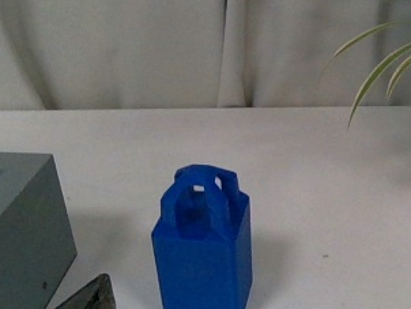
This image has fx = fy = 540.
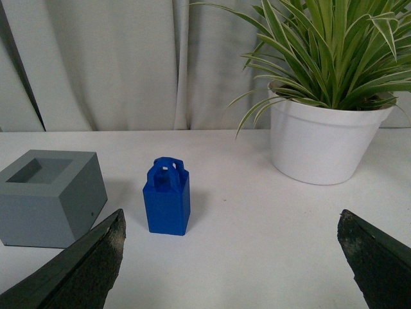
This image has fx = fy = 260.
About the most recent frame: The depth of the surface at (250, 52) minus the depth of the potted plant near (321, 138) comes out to 151 millimetres.
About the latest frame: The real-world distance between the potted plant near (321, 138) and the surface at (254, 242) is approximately 173 millimetres.
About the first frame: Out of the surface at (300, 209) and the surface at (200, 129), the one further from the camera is the surface at (200, 129).
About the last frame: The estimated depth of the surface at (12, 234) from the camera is 293 millimetres.
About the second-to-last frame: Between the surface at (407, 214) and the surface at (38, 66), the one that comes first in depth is the surface at (407, 214).
